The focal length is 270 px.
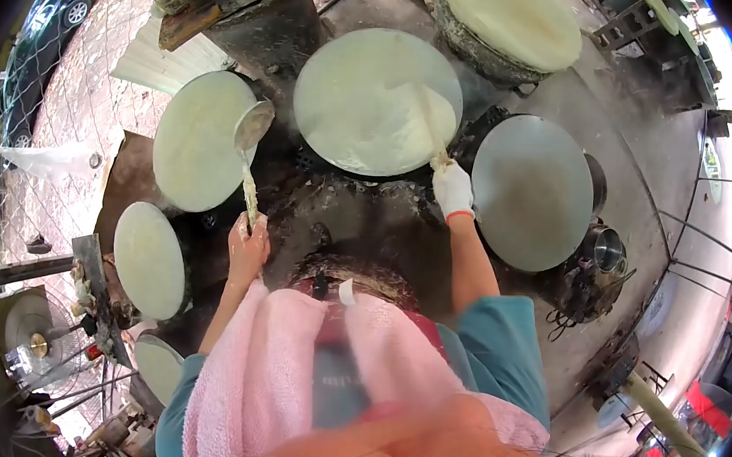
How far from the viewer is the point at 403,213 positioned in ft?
4.337

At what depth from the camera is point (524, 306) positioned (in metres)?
0.374

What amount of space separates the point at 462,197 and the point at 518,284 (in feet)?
3.061

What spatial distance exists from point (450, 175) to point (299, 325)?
0.391m

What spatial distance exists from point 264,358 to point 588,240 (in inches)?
34.54

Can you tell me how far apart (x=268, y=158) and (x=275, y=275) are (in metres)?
0.850

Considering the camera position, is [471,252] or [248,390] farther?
[471,252]

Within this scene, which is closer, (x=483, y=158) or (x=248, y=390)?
(x=248, y=390)

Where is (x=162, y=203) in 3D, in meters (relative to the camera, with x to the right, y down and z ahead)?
(-0.565, -0.077, 0.600)

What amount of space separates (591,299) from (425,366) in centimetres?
92.1

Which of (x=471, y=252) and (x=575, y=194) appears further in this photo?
(x=575, y=194)

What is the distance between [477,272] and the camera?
1.430 ft

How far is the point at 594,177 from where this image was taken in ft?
2.811

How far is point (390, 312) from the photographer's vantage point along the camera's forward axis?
0.822ft

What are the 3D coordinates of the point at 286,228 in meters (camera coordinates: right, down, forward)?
(-0.396, 0.000, 1.330)

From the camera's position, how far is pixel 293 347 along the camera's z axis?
227 millimetres

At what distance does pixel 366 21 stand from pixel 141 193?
170.7 cm

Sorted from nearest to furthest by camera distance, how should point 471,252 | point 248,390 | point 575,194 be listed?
point 248,390 → point 471,252 → point 575,194

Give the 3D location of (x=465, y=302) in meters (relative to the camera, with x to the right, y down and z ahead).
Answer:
(0.167, 0.122, 0.422)

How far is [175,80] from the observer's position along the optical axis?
0.848m

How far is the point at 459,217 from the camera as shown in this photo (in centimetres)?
47.1

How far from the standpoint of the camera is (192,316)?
87.6cm

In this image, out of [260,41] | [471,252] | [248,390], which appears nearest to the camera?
[248,390]
